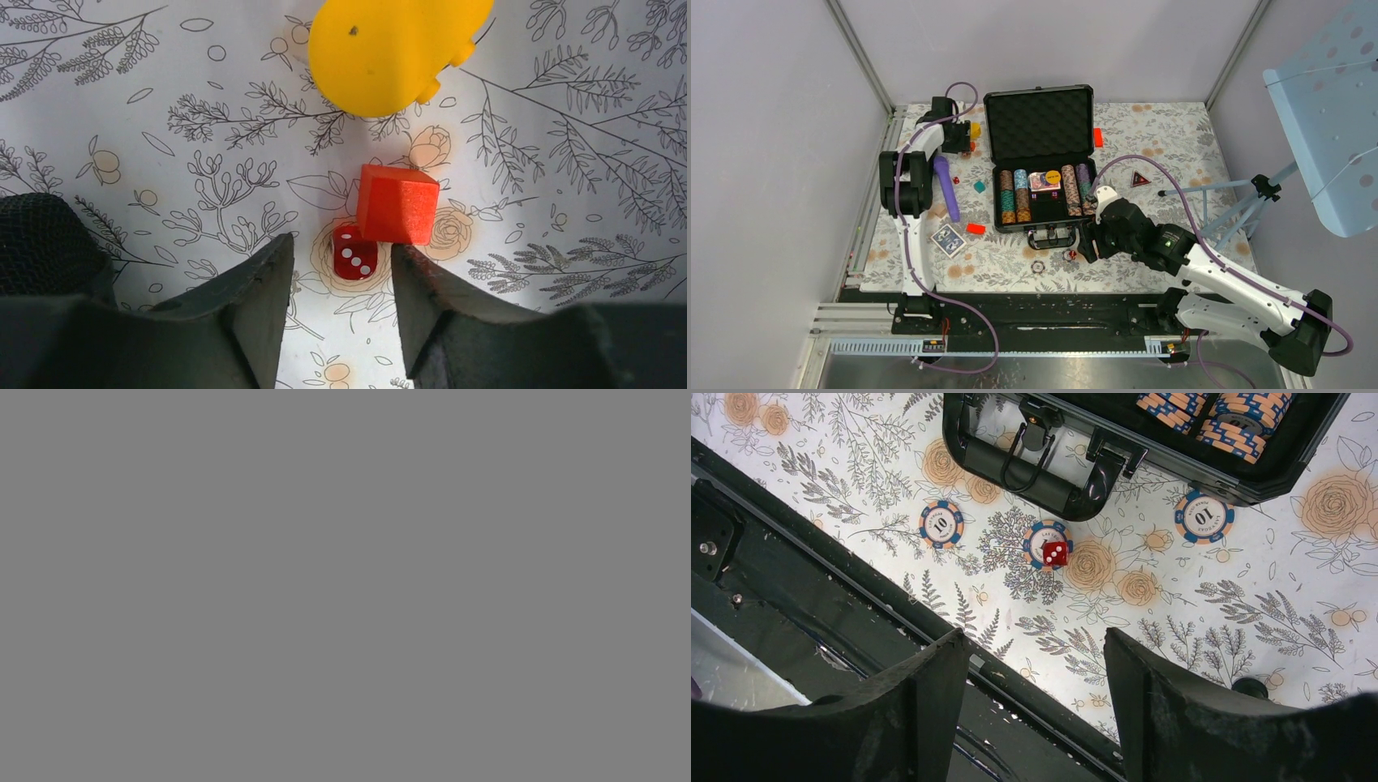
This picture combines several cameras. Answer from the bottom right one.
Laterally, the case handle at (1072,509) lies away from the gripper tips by 26 mm to the right.
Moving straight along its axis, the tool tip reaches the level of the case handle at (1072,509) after 128 mm.
